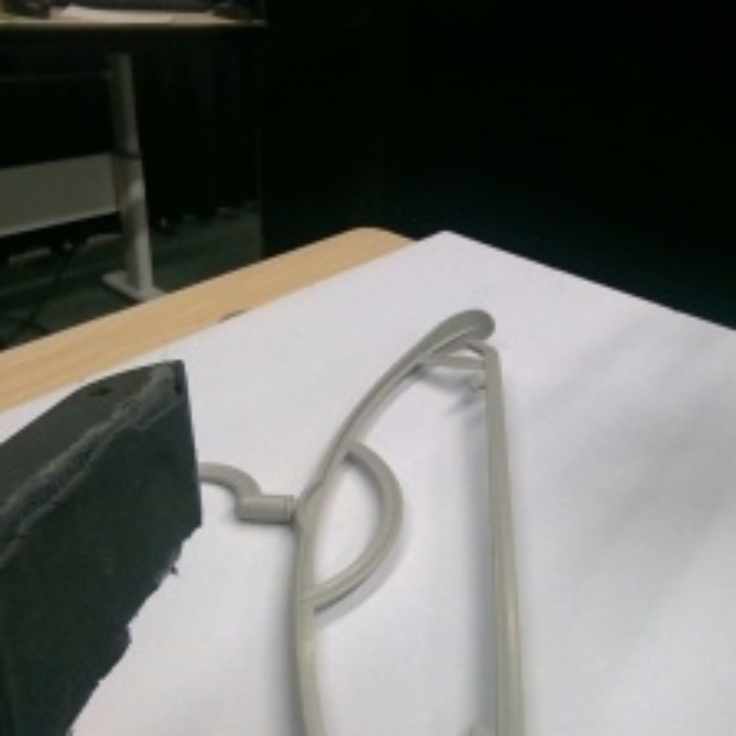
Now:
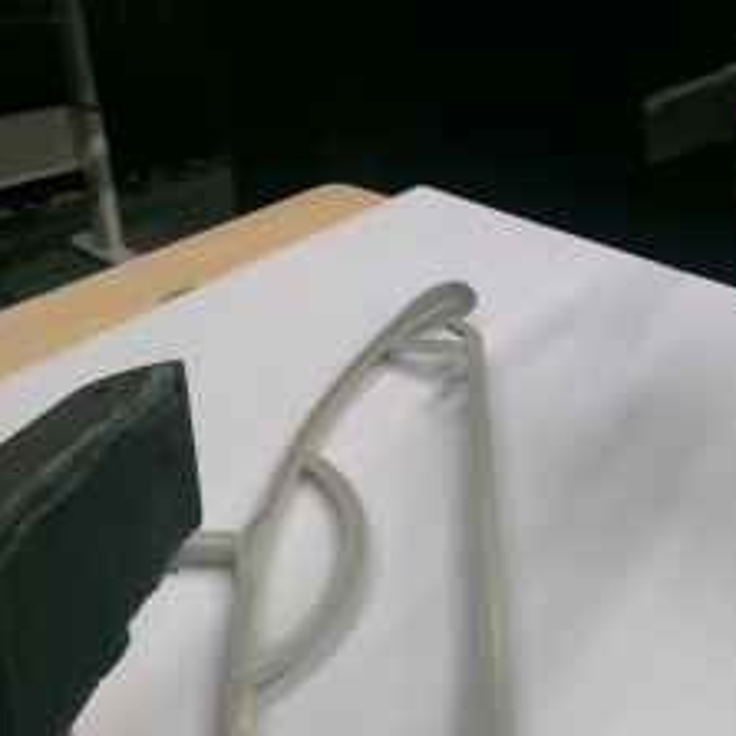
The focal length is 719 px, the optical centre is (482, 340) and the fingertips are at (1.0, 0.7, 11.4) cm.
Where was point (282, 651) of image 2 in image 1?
[335, 584]
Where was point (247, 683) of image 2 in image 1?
[309, 604]
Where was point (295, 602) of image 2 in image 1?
[343, 552]
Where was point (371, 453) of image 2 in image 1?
[401, 448]
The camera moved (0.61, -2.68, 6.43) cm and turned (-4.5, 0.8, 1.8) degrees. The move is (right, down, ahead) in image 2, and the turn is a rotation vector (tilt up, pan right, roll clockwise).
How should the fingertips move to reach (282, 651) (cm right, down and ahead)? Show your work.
In image 1: (335, 584)
Lens distortion: small
With the camera's turn undone = (335, 584) rotated by (4.5, -0.8, -1.8) degrees = (335, 528)
Shift in y = 528 - 651 = -123 px
Pixels from centre = 528 - 340 = 188 px
Depth = (focal length * move down - pixels from centre * move ahead) / shift = (719 * (-2.68) - 188 * 6.43) / (-123) = (-1926.92 - 1208.84) / (-123) = -3135.76 / (-123) = 25.5 cm
Right of the camera = (x - centre x) * depth / focal length = (282 - 482) * 25.5 / 719 = -7.1 cm
Down from the camera = (y - centre y) * depth / focal length = (651 - 340) * 25.5 / 719 = 11.0 cm
From the fingertips = (right, down, depth) - fingertips = (-7.1, 11.0, 25.5) - (1.0, 0.7, 11.4) = (-8.1, 10.3, 14.1) cm
Between the fingers? no
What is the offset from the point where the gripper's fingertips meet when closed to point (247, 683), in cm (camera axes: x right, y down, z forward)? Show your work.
In image 1: (309, 604)
Lens distortion: small
With the camera's turn undone = (309, 604) rotated by (4.5, -0.8, -1.8) degrees = (310, 548)
Shift in y = 548 - 683 = -135 px
Pixels from centre = 548 - 340 = 208 px
Depth = (focal length * move down - pixels from centre * move ahead) / shift = (719 * (-2.68) - 208 * 6.43) / (-135) = (-1926.92 - 1337.44) / (-135) = -3264.36 / (-135) = 24.2 cm
Right of the camera = (x - centre x) * depth / focal length = (247 - 482) * 24.2 / 719 = -7.9 cm
Down from the camera = (y - centre y) * depth / focal length = (683 - 340) * 24.2 / 719 = 11.5 cm
From the fingertips = (right, down, depth) - fingertips = (-7.9, 11.5, 24.2) - (1.0, 0.7, 11.4) = (-8.9, 10.8, 12.8) cm
Between the fingers? no
